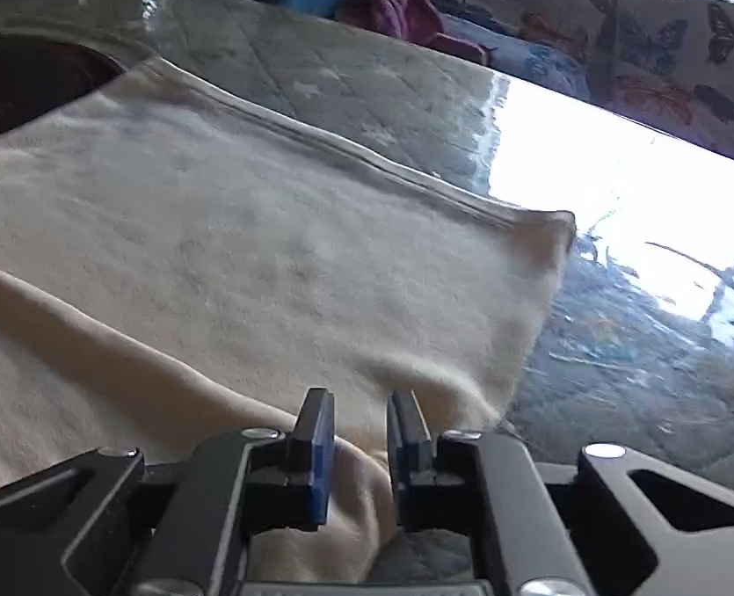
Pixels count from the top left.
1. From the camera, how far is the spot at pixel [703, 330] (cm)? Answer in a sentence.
The distance from the camera to the spot at pixel [703, 330] is 30.3 centimetres.
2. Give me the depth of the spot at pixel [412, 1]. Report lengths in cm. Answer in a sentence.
From where the picture was taken, the spot at pixel [412, 1] is about 147.8 centimetres away.
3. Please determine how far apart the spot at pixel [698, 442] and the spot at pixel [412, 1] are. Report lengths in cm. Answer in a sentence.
distance from the spot at pixel [698, 442] to the spot at pixel [412, 1] is roughly 146.5 centimetres
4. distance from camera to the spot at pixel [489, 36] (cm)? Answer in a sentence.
In camera coordinates, the spot at pixel [489, 36] has a depth of 155.8 centimetres.
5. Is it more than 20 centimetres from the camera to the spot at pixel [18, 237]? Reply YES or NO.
YES.
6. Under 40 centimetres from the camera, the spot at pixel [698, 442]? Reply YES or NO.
YES.
